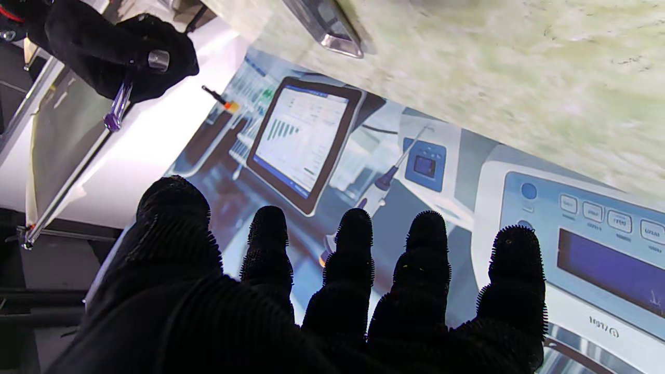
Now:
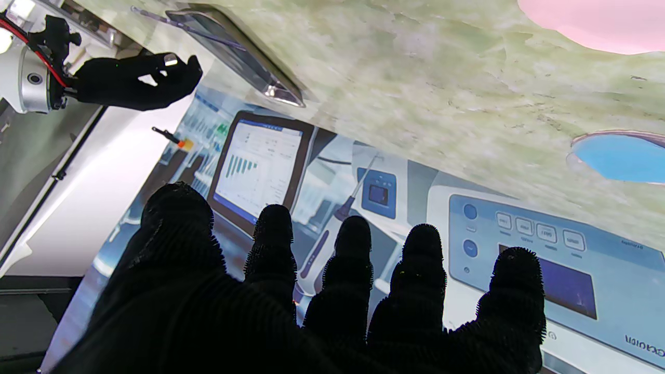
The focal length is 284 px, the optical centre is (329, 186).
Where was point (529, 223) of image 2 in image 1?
[599, 208]
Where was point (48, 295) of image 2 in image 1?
[96, 242]
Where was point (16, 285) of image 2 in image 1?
[68, 229]
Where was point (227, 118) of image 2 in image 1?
[273, 83]
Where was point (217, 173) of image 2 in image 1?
[259, 136]
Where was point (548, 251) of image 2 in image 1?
[619, 241]
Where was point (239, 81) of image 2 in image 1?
[294, 34]
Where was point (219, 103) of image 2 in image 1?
[267, 67]
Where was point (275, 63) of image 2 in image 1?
[340, 2]
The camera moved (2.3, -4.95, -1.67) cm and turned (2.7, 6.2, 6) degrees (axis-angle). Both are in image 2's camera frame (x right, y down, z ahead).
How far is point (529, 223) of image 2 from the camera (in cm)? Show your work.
In image 1: (599, 208)
Lens distortion: small
With the camera's turn undone = (599, 208) rotated by (-2.7, -6.2, -6) degrees = (548, 195)
Parallax in y = 195 - 223 = -28 px
Pixels from centre = 195 - 186 = 9 px
Depth = (focal length · move down - pixels from centre · move ahead) / parallax = (284 · (-4.95) - 9 · (-1.67)) / (-28) = (-1405.8 - (-15.03)) / (-28) = -1390.77 / (-28) = 49.7 cm
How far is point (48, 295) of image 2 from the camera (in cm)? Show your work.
In image 1: (96, 242)
Lens distortion: small
With the camera's turn undone = (96, 242) rotated by (-2.7, -6.2, -6) degrees = (45, 291)
Parallax in y = 291 - 295 = -4 px, too small to triangulate
Depth ≈ 288.9 cm
